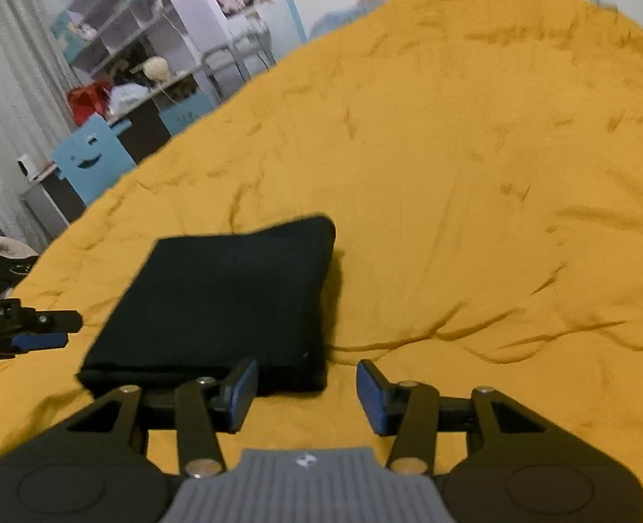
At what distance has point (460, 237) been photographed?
0.280m

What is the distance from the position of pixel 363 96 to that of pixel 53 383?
72.8 cm

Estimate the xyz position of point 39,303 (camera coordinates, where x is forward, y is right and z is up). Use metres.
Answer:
(0.457, -0.479, -0.062)

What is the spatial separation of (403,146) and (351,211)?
0.152m

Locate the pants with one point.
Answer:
(218,306)

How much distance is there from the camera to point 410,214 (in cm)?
32.7

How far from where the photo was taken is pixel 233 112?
0.801 meters

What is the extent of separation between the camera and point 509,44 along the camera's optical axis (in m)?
0.754

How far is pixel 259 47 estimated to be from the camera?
1.591m

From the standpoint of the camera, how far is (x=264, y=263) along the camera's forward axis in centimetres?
28.3

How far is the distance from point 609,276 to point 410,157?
27.6cm

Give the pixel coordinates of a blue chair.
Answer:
(89, 158)

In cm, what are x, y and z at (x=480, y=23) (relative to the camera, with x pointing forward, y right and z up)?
(87.6, 52.5, 79.1)

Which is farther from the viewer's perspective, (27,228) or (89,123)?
(27,228)

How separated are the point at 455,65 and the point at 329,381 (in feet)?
2.614

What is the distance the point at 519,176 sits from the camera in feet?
1.036

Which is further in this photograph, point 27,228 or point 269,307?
point 27,228

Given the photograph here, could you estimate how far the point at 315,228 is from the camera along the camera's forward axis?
0.970ft

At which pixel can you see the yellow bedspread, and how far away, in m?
(475, 178), 0.336 m

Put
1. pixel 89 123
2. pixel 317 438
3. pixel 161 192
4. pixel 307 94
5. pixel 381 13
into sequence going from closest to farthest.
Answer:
pixel 317 438 → pixel 161 192 → pixel 307 94 → pixel 381 13 → pixel 89 123
